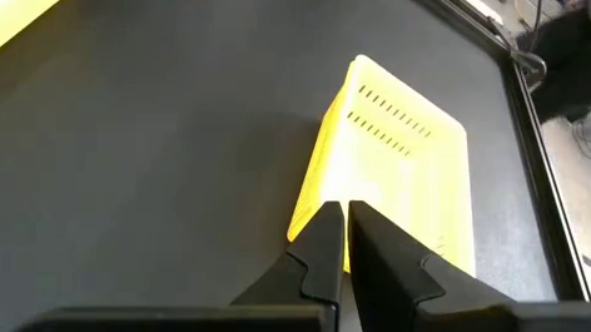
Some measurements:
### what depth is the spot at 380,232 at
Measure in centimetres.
About 8.5 centimetres.

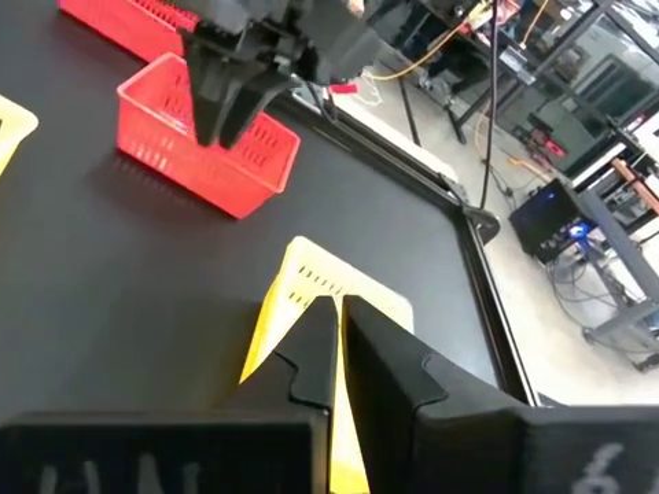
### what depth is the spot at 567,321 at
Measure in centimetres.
About 301.4 centimetres.

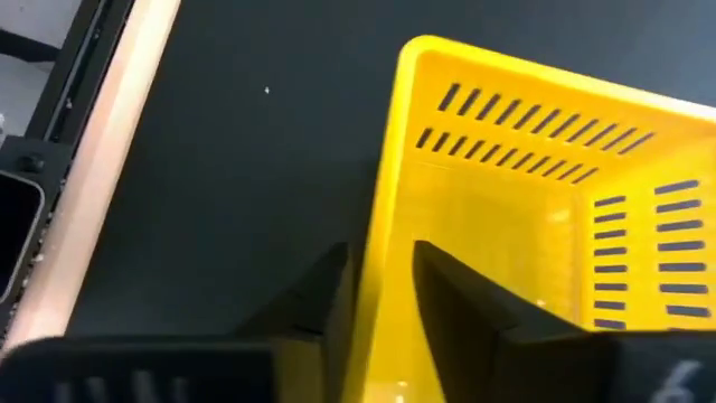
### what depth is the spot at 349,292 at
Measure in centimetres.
About 9.2 centimetres.

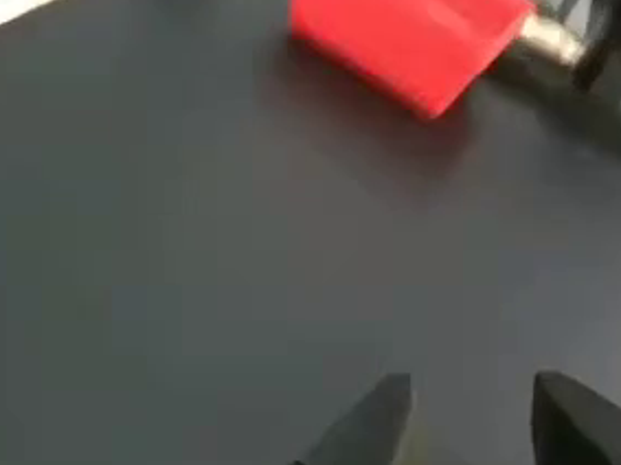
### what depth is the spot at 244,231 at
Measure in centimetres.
About 36.6 centimetres.

